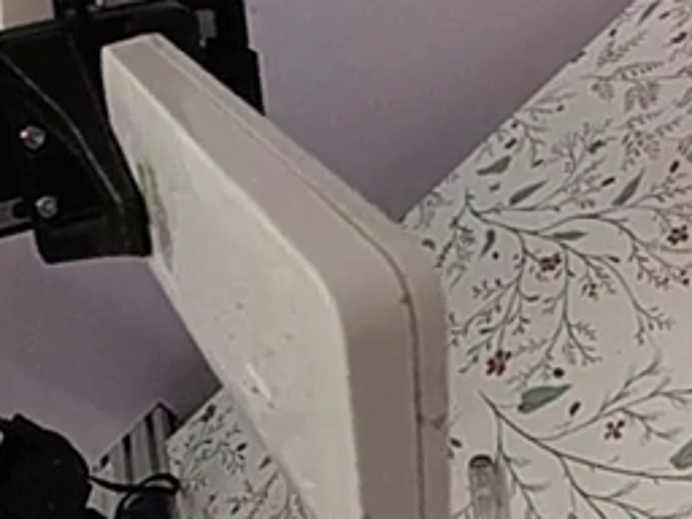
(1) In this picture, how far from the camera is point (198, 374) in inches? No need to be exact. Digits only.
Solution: 31
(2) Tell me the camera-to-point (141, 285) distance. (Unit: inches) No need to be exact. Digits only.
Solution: 30
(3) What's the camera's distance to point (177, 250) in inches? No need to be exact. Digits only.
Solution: 7
